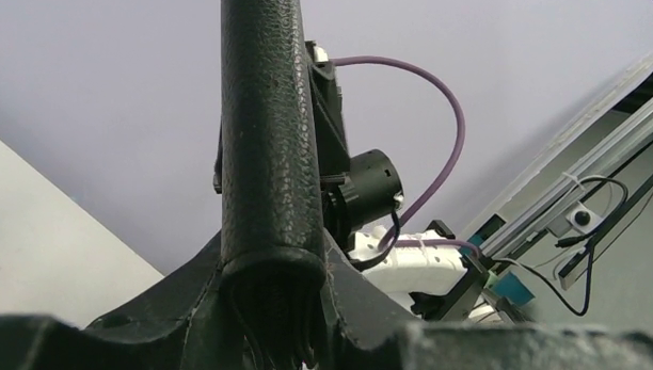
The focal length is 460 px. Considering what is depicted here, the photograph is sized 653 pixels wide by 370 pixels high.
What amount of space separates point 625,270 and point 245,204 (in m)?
3.422

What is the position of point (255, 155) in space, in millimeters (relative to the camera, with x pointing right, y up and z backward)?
(-16, 7, -102)

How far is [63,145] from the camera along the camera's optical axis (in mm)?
737

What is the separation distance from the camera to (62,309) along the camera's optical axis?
1.795 feet

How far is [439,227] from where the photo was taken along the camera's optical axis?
1.881 feet

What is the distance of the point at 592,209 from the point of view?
0.791m

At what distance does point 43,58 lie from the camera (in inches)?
27.62

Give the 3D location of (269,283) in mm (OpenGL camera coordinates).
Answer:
(-12, -20, -94)

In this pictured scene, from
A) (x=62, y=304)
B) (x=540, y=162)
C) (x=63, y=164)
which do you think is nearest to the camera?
(x=62, y=304)

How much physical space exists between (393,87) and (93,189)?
544mm

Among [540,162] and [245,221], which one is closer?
[245,221]

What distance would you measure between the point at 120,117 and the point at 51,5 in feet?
0.646

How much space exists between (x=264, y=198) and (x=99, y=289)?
24.66 inches

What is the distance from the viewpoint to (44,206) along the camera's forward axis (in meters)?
0.655

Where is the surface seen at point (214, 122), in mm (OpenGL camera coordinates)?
(-185, 104, -749)

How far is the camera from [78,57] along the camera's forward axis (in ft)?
2.315

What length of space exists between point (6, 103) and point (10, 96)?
0.046ft

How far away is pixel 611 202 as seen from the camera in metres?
0.775

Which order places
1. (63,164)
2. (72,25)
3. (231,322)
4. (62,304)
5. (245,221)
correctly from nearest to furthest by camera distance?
(231,322) → (245,221) → (62,304) → (72,25) → (63,164)

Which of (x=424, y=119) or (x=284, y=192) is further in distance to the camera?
(x=424, y=119)

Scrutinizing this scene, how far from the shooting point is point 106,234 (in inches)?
28.62

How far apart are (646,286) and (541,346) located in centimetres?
332.4
